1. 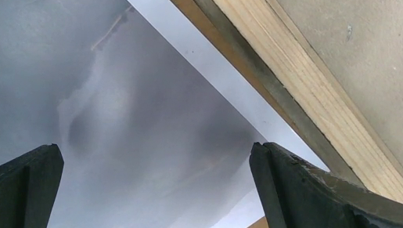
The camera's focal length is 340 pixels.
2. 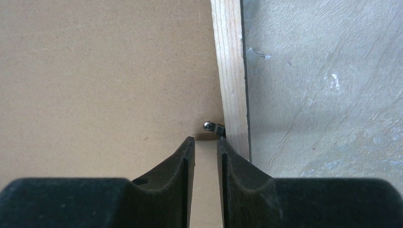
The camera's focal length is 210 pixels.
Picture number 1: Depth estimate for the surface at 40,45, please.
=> Maybe 13.9 cm.
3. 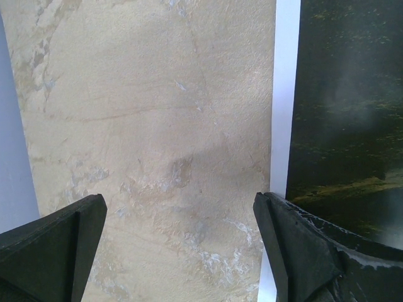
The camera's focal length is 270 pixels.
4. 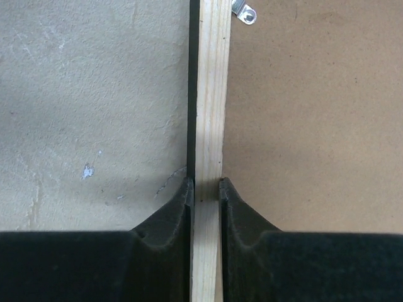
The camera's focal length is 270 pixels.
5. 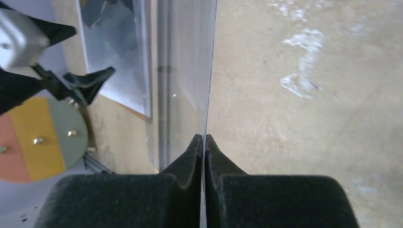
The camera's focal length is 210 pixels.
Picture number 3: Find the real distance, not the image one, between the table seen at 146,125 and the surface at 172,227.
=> That's roughly 7.5 cm.
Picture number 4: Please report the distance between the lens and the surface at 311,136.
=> I'd say 16.9 cm.
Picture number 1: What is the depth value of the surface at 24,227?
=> It's roughly 11.1 cm from the lens.
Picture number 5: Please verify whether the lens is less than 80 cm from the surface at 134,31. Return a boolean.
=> true
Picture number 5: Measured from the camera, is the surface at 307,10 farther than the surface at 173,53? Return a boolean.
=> false
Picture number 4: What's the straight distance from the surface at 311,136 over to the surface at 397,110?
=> ~7.2 cm
